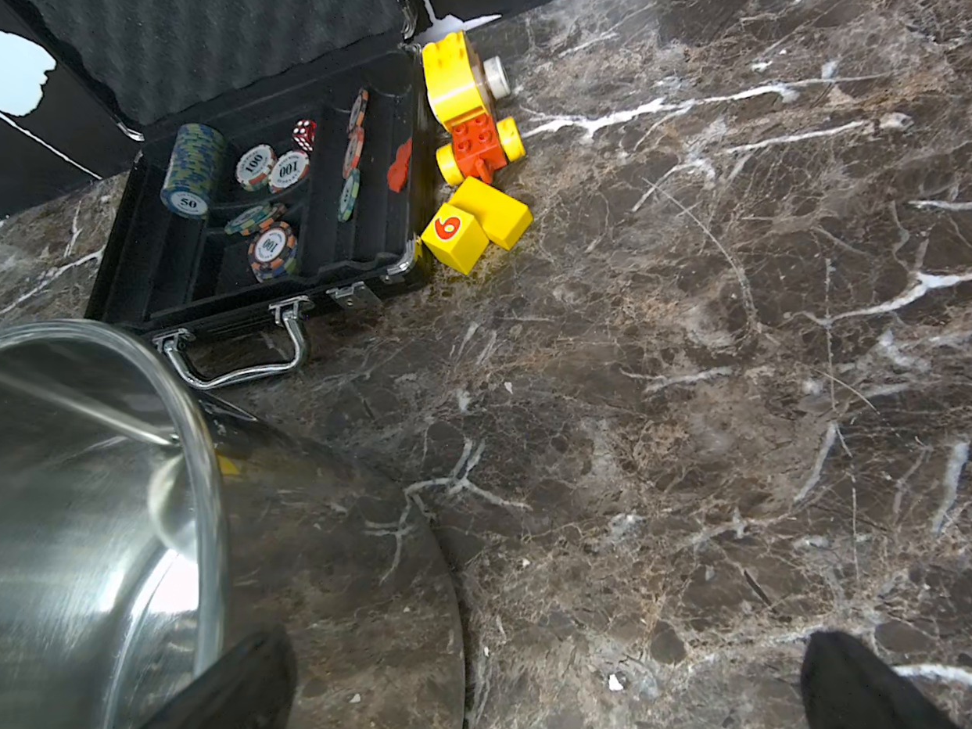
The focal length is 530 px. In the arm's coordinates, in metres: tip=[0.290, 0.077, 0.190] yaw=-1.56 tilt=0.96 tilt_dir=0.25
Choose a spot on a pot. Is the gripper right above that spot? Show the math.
Pot: pixel (1, 562)
Going straight down, the gripper lands at: (663, 638)
Gap right in the picture ≈ -0.311 m
Gap up in the picture ≈ 0.029 m
Picture right, in the arm's axes = (cos(yaw), sin(yaw)) = (cos(-1.56), sin(-1.56)) = (0.011, -1.000)
Picture up, in the arm's axes = (-sin(yaw), cos(yaw)) = (1.000, 0.011)
Move = gap right × picture right + gap up × picture up = -0.311 × (0.011, -1.000) + 0.029 × (1.000, 0.011) = (0.026, 0.311) m
New position = tip + move = (0.290, 0.077) + (0.026, 0.311) = (0.316, 0.388) m
Distance to move = √(0.026² + 0.311²) = 0.312 m
Lined up (within 0.02 m)? 0.312 ≥ 0.02, so no
